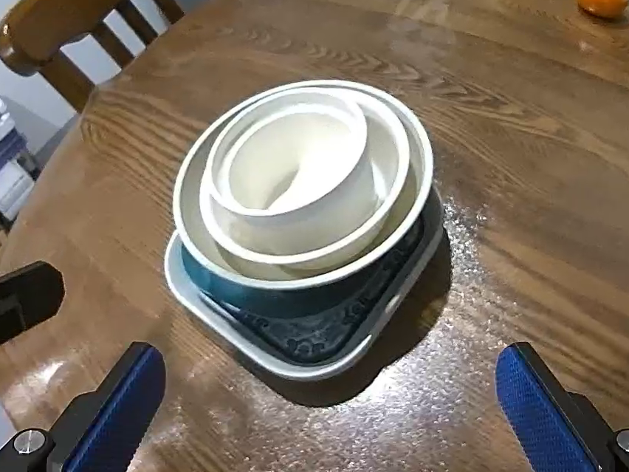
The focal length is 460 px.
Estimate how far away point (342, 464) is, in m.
0.22
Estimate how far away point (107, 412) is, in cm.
8.3
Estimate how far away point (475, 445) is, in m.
0.21
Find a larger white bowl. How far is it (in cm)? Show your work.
Position in the image: (202, 247)
Opposite edges: (173, 215), (433, 156)
Size in the image = √((433 - 173)² + (215 - 156)²) = 267 px
Real size ≈ 14.3 cm
Depth = focal length × real size / size in the image = 460 × 14.3 / 267 = 24.6 cm
